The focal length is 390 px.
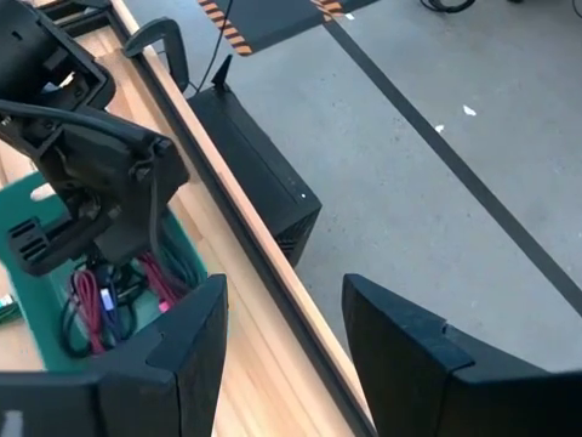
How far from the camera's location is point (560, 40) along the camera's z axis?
197.4 cm

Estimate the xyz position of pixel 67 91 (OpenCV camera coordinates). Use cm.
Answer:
(-15.6, -8.8, 25.9)

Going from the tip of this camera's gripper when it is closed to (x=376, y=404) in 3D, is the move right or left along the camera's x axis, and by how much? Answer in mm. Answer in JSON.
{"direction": "right", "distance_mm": 18}

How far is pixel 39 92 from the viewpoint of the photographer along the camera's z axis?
0.835 feet

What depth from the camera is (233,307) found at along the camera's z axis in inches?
19.24

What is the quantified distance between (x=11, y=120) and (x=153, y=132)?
89mm

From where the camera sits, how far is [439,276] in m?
1.43

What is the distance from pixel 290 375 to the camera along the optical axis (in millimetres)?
465

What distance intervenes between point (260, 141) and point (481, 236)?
964mm

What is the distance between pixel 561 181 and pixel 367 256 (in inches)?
34.29

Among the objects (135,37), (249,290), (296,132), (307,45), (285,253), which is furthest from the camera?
(307,45)

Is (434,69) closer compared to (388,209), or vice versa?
(388,209)

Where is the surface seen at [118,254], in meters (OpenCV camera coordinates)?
(-0.146, 0.030, 0.320)

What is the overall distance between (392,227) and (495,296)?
1.351 feet

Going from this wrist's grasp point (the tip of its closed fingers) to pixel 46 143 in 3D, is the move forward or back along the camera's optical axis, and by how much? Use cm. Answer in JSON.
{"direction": "forward", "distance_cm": 13.7}

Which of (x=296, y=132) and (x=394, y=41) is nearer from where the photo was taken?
(x=296, y=132)

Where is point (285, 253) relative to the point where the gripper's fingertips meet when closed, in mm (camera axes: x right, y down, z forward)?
(-18, 76, 970)

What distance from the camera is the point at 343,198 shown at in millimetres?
1512

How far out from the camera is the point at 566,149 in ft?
5.64

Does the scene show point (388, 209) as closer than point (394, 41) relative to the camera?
Yes

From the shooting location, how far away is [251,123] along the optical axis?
1.02 m

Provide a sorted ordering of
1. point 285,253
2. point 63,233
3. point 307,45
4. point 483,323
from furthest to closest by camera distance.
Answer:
point 307,45 > point 483,323 > point 285,253 > point 63,233

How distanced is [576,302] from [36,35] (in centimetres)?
171.0

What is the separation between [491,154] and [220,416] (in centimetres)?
158.8

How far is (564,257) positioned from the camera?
151.0 cm

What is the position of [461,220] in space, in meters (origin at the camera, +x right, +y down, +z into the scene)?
(0.627, 0.007, 1.526)

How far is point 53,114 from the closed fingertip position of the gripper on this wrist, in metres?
0.21
